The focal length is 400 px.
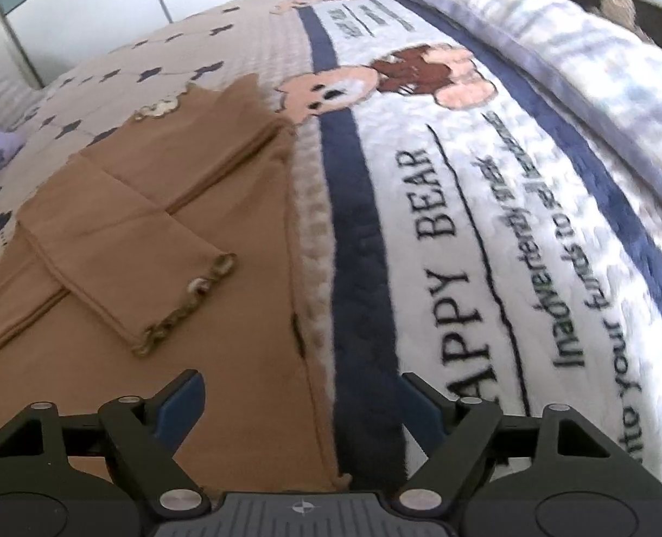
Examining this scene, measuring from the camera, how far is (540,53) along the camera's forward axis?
11.83 inches

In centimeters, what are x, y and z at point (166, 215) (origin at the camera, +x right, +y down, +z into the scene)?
(-13.1, -4.4, 30.4)

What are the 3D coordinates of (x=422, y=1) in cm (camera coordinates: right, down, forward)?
(16.2, -45.3, 56.9)

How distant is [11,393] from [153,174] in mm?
243

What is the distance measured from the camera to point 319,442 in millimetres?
169

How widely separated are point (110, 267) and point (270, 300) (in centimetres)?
14.6

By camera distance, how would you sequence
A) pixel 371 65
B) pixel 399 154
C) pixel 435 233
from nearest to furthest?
1. pixel 435 233
2. pixel 399 154
3. pixel 371 65

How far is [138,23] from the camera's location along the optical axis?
1476 mm

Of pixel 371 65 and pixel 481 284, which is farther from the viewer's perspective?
pixel 371 65

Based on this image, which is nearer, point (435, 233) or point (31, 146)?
point (435, 233)

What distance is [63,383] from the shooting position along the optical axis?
0.743 feet

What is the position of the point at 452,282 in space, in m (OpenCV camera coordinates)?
(0.066, 0.007, 0.215)

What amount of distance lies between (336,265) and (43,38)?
84.30 inches

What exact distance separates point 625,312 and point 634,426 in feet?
0.199

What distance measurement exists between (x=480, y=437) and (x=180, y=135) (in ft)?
1.389

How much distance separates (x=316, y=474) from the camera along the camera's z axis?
0.159m

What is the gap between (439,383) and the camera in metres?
0.178

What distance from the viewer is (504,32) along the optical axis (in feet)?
1.173

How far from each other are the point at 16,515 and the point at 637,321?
241 millimetres

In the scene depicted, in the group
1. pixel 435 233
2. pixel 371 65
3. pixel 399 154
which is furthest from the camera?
pixel 371 65

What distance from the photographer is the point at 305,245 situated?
10.31 inches

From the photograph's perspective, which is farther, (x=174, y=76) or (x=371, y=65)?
(x=174, y=76)

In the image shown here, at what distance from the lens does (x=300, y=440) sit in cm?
17.2
